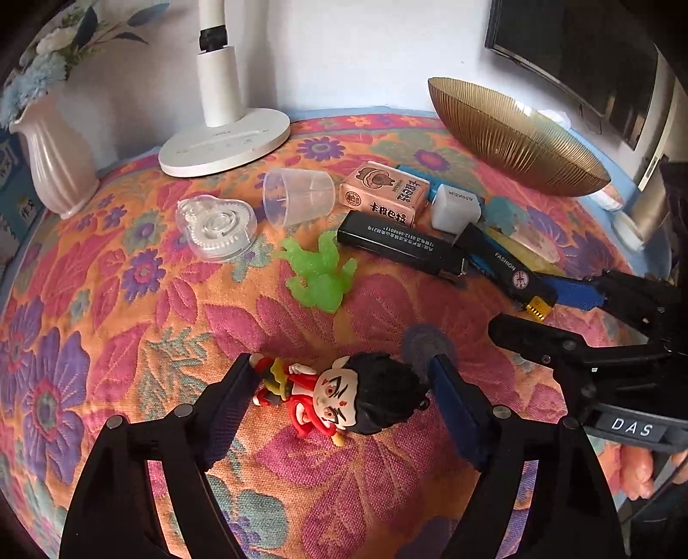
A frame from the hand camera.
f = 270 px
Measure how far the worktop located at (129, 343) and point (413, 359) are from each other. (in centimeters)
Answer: About 15.9 centimeters.
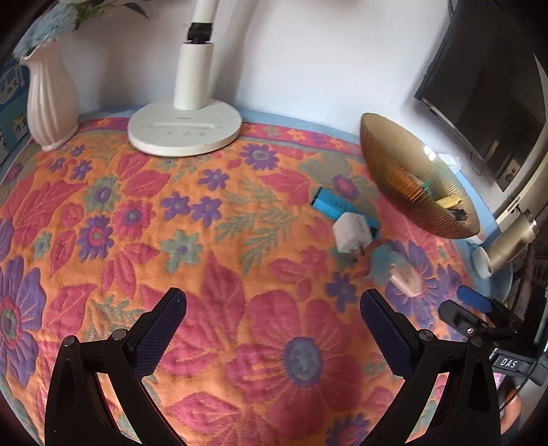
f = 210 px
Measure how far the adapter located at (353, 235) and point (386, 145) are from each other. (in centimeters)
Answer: About 29.4 centimeters.
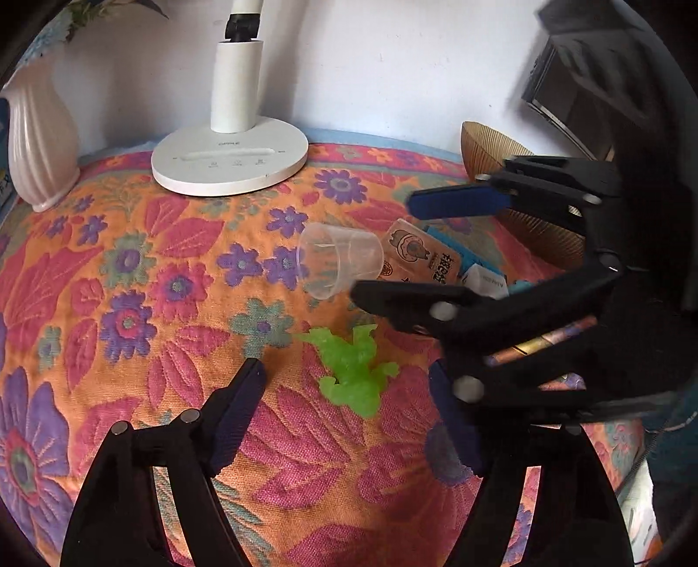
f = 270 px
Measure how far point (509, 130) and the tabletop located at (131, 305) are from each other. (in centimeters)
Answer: About 59.8 centimeters.
